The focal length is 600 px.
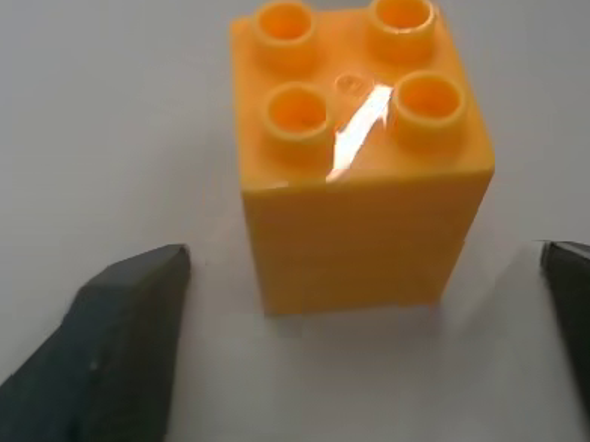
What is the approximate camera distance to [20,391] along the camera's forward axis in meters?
0.061

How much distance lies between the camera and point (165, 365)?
80 millimetres

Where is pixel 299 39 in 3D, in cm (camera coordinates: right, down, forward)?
(0.1, -2.4, 7.9)

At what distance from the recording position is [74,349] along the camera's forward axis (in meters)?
0.065

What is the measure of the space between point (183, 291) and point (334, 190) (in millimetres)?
35

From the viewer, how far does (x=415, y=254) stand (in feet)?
0.273

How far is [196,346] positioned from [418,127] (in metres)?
0.050

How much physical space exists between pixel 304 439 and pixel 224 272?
31mm

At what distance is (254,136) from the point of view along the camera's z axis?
3.01 inches

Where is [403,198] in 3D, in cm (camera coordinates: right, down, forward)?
(1.4, -0.3, 7.5)

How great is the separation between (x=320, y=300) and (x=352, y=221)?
1.8 cm

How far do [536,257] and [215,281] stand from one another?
5.6 cm

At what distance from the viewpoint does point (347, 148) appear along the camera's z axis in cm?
7.4

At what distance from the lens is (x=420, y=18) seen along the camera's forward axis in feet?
0.277

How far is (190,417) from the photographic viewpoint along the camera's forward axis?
0.293ft

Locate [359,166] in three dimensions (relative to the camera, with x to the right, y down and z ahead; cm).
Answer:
(0.8, -0.7, 7.2)

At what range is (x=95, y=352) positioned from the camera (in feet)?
0.211
